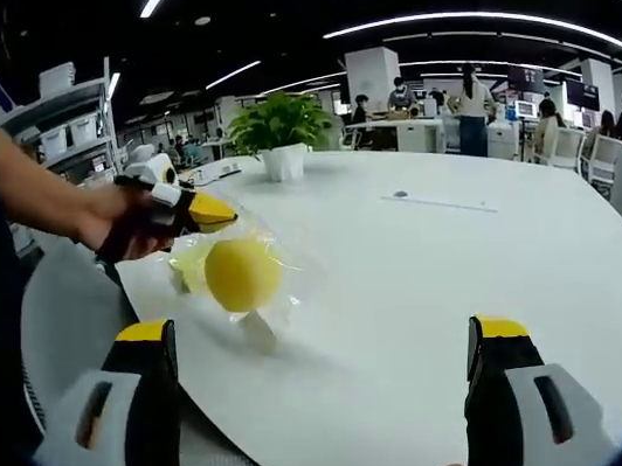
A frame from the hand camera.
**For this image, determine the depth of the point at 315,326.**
276 mm

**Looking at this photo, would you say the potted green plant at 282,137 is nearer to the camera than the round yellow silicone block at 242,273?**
No

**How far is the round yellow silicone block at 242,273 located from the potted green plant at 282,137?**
666 mm

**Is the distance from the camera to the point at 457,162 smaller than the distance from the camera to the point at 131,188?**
No

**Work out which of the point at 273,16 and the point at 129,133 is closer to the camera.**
The point at 273,16

